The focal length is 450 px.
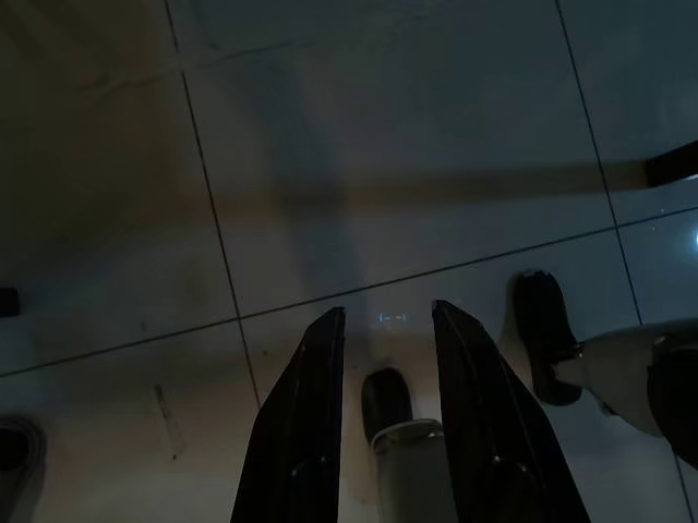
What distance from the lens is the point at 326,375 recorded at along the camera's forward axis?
84mm

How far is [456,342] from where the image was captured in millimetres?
92

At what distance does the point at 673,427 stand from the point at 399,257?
0.387 meters

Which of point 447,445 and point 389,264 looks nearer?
point 447,445

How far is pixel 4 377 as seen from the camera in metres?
0.623

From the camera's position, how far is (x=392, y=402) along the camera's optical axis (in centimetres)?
63.3

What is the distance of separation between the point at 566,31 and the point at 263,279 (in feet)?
1.988

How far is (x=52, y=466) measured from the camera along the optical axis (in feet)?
2.027

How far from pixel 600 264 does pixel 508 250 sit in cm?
13.6

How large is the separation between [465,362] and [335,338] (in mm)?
27

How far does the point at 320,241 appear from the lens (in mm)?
653

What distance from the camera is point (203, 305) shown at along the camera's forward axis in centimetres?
64.3

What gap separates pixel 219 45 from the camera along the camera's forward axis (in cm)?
67.7

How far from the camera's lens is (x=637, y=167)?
2.189 feet

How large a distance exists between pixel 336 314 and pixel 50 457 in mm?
711

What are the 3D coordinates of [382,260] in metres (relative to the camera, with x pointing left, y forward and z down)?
(-0.045, 0.651, -0.004)

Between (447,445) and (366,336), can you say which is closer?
(447,445)

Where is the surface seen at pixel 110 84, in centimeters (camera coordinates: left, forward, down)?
(37.8, 68.8, -28.2)

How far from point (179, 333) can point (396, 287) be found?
0.322 m

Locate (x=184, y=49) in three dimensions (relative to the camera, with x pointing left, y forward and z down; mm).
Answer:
(257, 678, -332)
